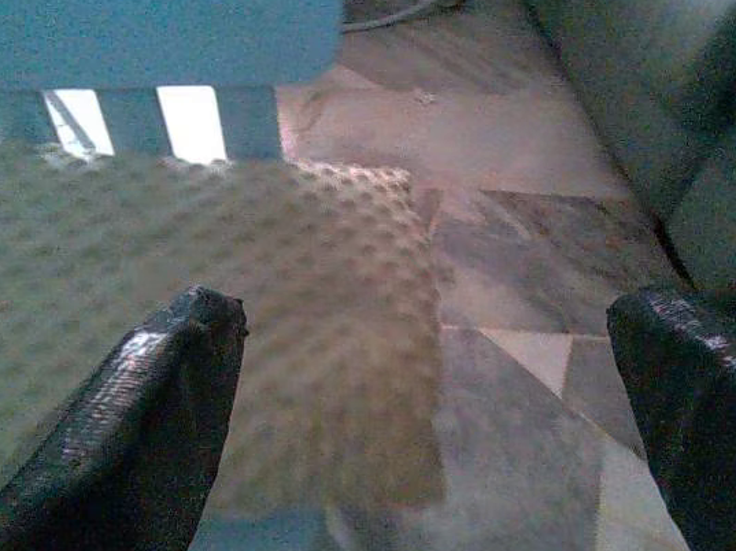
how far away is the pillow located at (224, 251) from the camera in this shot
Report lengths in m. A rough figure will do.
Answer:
I'd estimate 0.36 m.
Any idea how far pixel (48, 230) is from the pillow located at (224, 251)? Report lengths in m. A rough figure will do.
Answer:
I get 0.11 m.
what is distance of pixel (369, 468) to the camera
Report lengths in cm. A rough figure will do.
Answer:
Pixel (369, 468) sits about 31 cm away.
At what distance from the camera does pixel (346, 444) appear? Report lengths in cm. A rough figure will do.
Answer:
Depth: 31 cm.
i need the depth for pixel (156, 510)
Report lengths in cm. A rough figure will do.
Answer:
Close to 7 cm.
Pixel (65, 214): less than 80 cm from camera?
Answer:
yes
